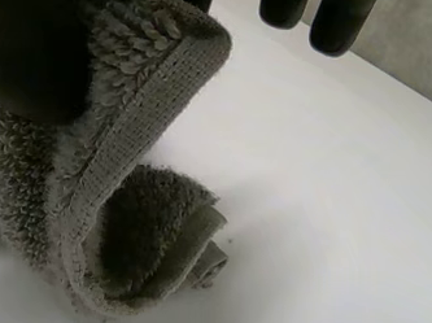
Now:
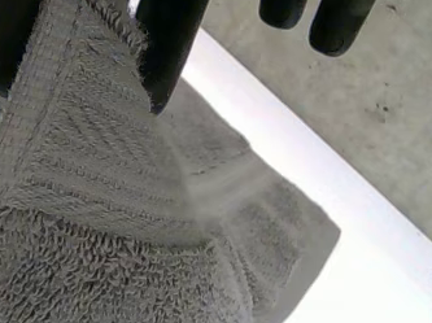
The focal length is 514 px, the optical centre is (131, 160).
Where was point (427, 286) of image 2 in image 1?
out of view
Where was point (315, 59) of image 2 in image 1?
out of view
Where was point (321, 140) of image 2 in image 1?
out of view
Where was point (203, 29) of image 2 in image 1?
hidden
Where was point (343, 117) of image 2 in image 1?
out of view
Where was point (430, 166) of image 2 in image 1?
out of view
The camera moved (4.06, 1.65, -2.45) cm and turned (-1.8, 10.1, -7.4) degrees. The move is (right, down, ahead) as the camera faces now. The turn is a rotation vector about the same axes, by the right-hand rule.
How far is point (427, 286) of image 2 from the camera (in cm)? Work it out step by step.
In image 1: out of view, so can't triangulate
Estimated depth ≈ 50.4 cm
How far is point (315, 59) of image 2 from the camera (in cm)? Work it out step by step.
In image 1: out of view, so can't triangulate
Estimated depth ≈ 64.5 cm
